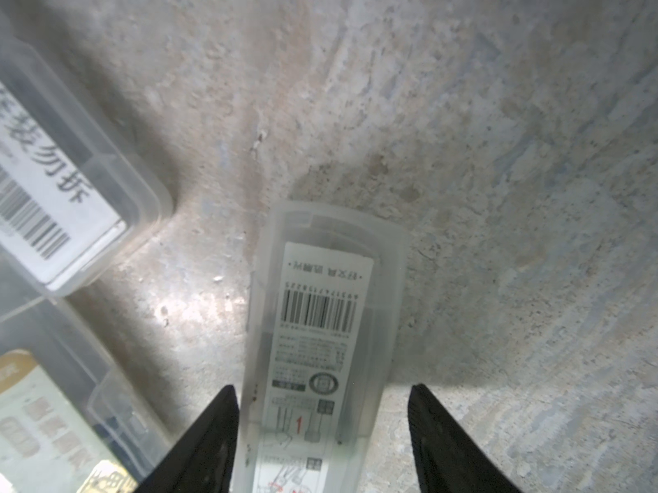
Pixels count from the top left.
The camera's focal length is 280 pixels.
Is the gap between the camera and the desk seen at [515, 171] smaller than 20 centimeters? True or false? True.
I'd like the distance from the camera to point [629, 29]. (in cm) ~8 centimeters.
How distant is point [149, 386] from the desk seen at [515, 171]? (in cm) ~15 centimeters.
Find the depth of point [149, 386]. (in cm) ~11 centimeters.
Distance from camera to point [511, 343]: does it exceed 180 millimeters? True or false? False.
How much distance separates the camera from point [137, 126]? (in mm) ~82 millimeters.
